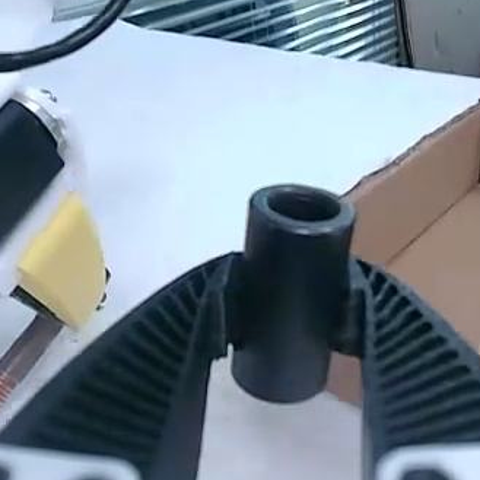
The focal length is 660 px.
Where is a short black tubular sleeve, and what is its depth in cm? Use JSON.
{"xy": [296, 289], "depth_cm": 11.2}
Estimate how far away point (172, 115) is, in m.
0.446
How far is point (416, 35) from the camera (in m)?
1.053
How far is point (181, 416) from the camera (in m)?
0.091
